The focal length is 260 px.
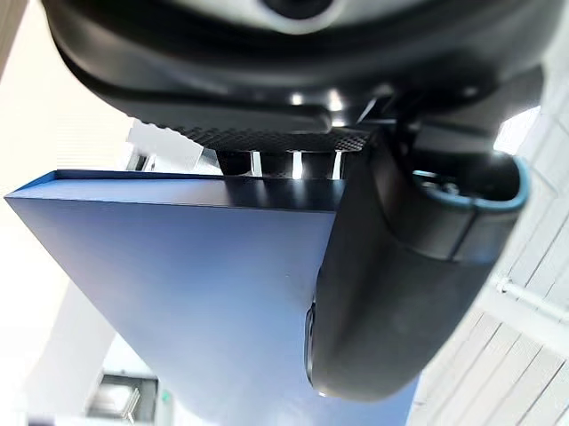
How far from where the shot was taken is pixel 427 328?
0.197 ft

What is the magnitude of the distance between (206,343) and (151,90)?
0.473 feet

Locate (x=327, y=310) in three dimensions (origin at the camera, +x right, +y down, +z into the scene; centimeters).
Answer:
(0.9, 2.4, 7.7)

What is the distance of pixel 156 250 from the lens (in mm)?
120

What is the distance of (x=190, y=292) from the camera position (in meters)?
0.132

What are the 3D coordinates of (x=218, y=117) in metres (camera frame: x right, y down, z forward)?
(-0.018, -0.025, 0.061)

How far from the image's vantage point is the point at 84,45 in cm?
4.8

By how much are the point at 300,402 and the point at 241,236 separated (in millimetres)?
145

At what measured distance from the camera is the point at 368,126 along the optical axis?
0.061 metres

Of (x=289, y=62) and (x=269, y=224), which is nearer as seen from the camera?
(x=289, y=62)

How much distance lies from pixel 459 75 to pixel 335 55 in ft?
0.071

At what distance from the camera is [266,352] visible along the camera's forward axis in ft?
0.497

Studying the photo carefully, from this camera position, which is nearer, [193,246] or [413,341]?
[413,341]

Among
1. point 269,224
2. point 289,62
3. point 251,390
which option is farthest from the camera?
point 251,390

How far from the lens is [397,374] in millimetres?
73

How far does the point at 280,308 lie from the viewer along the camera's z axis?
12.2 cm

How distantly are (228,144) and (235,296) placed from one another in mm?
70

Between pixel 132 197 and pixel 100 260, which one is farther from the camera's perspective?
pixel 100 260

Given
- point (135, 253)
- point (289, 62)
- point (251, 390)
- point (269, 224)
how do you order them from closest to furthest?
point (289, 62) < point (269, 224) < point (135, 253) < point (251, 390)

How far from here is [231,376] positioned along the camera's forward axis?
178 mm

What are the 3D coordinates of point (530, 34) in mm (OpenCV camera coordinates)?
(37, -31, 42)

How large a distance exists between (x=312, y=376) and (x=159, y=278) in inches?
3.38
